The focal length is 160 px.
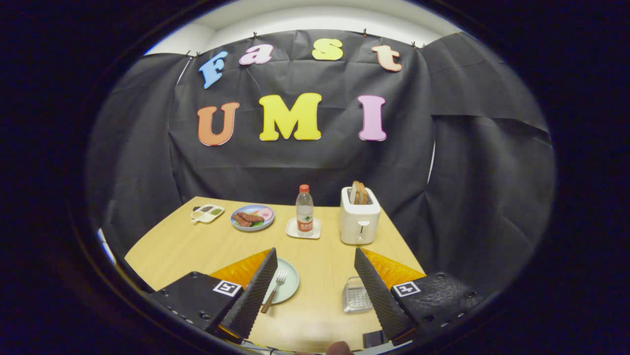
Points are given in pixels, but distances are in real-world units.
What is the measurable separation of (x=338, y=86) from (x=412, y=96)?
47.8 cm

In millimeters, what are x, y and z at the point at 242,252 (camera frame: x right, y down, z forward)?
(-266, 285, 448)

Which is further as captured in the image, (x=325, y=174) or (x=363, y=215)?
(x=325, y=174)

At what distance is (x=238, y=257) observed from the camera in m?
0.418

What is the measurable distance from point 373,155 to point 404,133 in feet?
0.813

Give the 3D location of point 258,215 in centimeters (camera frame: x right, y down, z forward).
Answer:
(-28.0, 18.2, 66.9)

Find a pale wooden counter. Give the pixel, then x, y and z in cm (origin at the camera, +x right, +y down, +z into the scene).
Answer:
(315, 276), at (-1.3, 31.4, 37.6)

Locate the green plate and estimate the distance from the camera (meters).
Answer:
[290,286], 0.322 meters

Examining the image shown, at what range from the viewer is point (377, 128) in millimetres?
815

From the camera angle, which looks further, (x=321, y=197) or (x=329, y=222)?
(x=321, y=197)

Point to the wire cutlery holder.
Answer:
(357, 294)

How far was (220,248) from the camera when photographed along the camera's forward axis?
44.5 centimetres

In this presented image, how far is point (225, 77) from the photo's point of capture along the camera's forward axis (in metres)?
0.693

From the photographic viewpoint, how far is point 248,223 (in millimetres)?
592

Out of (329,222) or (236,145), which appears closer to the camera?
(329,222)

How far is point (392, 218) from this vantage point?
93.8 centimetres

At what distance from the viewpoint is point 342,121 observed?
2.698ft

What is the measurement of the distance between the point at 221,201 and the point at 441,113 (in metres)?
1.443

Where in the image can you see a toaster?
(360, 217)

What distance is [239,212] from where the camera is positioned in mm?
644

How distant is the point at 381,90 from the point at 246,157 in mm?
935

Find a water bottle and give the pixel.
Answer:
[304,210]
